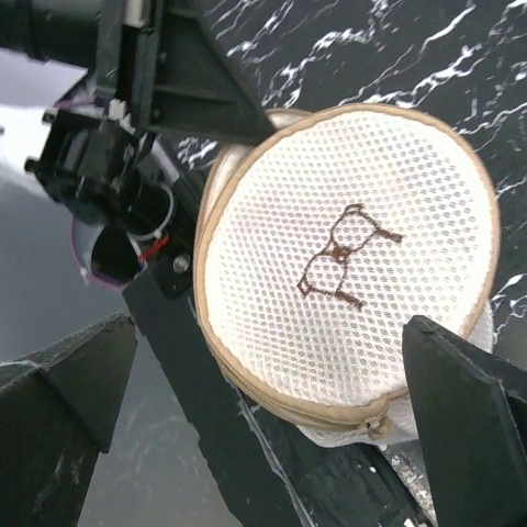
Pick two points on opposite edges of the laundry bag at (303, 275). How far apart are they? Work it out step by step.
Physical span ~ 15.5 cm
Opposite edges: (194, 275), (493, 275)
Apparent span = 493 - 194 = 299 px
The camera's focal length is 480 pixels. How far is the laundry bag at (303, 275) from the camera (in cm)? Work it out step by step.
Distance = focal length * physical span / apparent span = 480 * 15.5 / 299 = 24.9 cm
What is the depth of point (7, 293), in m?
0.594
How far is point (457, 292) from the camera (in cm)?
20.9
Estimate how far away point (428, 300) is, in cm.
21.4
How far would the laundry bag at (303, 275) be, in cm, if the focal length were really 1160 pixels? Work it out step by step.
Distance = focal length * physical span / apparent span = 1160 * 15.5 / 299 = 60.1 cm
